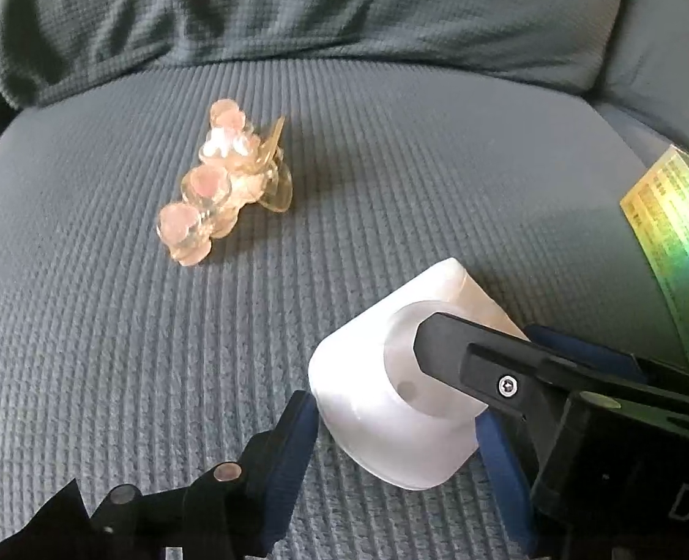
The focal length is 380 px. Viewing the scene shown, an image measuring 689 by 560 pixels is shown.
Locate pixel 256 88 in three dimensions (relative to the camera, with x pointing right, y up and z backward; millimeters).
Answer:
(-64, 131, -232)

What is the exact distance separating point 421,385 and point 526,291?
98mm

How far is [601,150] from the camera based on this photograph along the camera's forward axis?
0.294m

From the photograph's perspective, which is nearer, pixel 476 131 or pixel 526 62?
pixel 476 131

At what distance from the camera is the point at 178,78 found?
23.3 centimetres

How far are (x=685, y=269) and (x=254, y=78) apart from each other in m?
0.339

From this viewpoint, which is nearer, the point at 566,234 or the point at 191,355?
the point at 191,355

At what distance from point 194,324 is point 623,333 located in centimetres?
22.6

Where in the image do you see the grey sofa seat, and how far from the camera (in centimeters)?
(96, 344), 12.8 centimeters

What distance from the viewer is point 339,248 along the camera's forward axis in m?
0.169

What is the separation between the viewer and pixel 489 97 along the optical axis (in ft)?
0.944

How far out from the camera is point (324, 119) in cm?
22.0

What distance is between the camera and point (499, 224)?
0.200 meters

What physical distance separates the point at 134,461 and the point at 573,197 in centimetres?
29.9

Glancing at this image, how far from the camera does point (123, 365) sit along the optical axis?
125 mm

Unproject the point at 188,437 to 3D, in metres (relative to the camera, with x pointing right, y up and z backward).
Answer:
(-0.056, -0.053, -0.117)

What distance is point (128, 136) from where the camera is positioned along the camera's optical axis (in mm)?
194

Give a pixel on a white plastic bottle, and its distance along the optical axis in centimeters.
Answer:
(396,380), 11.5 centimeters
